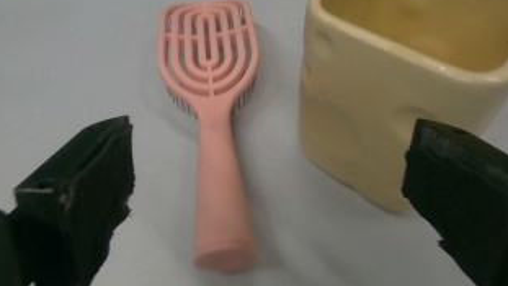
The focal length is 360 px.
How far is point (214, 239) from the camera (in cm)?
16.6
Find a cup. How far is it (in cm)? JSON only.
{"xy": [433, 15], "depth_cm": 18.7}
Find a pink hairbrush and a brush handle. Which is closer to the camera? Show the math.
Pink hairbrush: pixel (208, 40), depth ≈ 26.7 cm
Brush handle: pixel (224, 241), depth ≈ 16.5 cm
Depths: 16.5 < 26.7
Answer: brush handle
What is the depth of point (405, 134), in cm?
14.5
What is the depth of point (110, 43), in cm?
32.3
